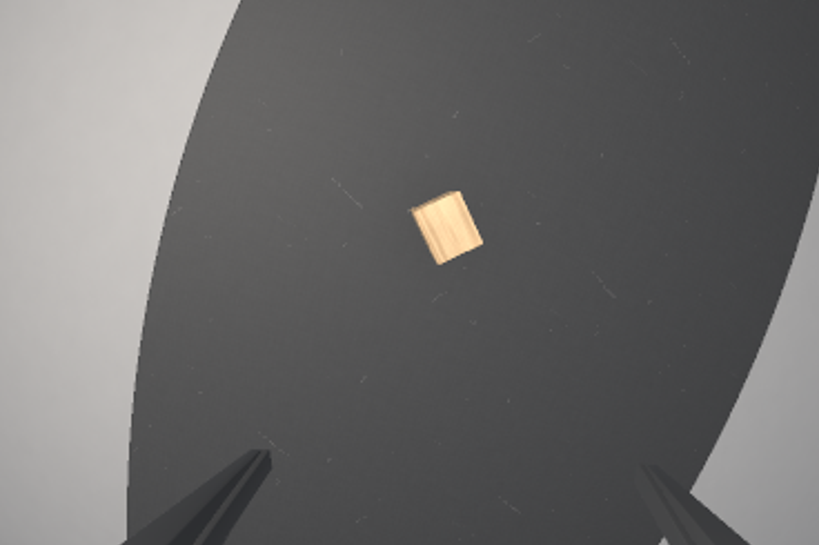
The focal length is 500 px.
the block @ <446, 225> offset from the jaw tips along pointing direction: 22.2 cm
three-part TCP move to the spot at pixel <408, 223>: 3.6 cm to the left; 3.5 cm up; 26.2 cm forward
Wrist image vertical direction from the gripper axis for the block @ <446, 225>: Up
tool tip to the spot at pixel <593, 461> along axis: 28.8 cm
